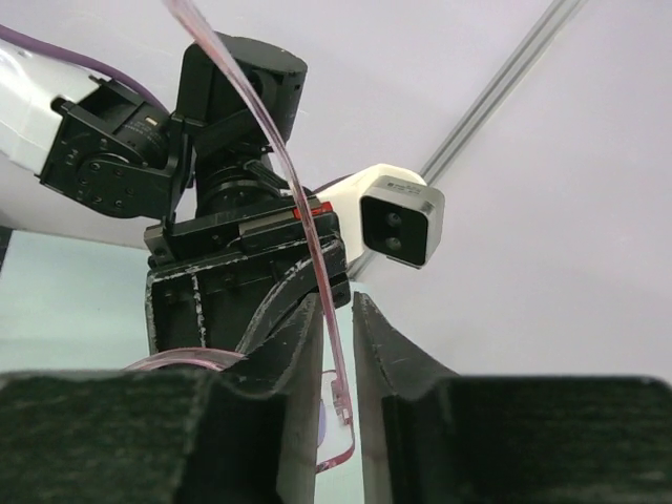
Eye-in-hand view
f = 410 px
> Depth of the point at <176, 173> from the viewer? [meters] Round it.
0.26 m
> Tell me how far it is between the point at <29, 105> and the point at <176, 173>. [meters] Round it.
0.08 m
> which is nearer, the point at <610, 158> or the point at <29, 105>
The point at <29, 105>
> For the point at <63, 344> and the point at <417, 212>, which is farther from the camera?
The point at <63, 344>
